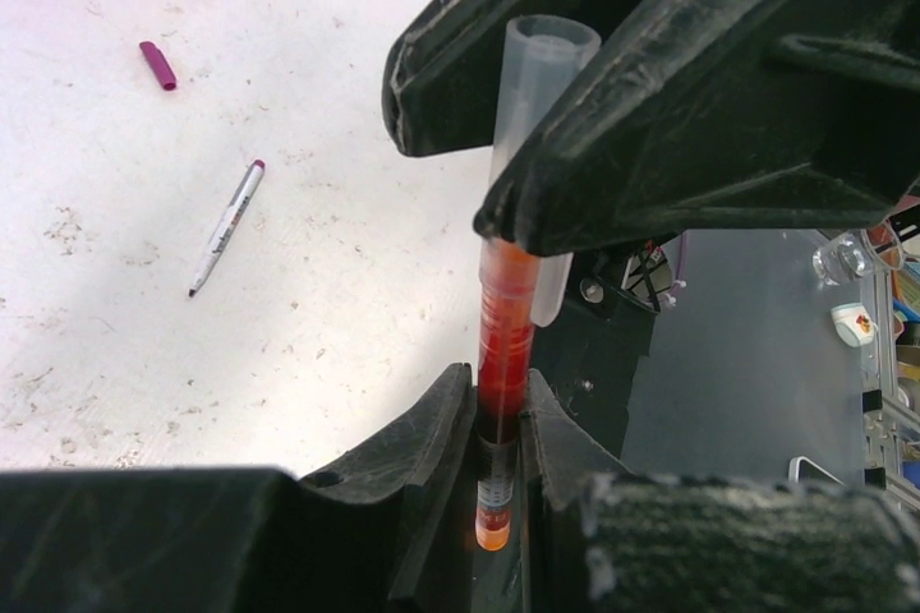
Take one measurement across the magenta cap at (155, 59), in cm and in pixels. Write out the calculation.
Actual size ≈ 4.6 cm
Edges: (145, 41), (172, 88)
Size in pixels = √((172 - 145)² + (88 - 41)²) = 54 px
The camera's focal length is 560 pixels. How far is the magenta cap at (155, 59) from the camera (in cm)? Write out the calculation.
Distance = focal length × actual size / size in pixels = 560 × 4.6 / 54 = 47.7 cm
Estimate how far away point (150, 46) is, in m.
0.456
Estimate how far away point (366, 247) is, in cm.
49.4
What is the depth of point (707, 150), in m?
0.072
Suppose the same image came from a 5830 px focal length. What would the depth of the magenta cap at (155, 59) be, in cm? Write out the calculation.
Distance = focal length × actual size / size in pixels = 5830 × 4.6 / 54 = 496.6 cm
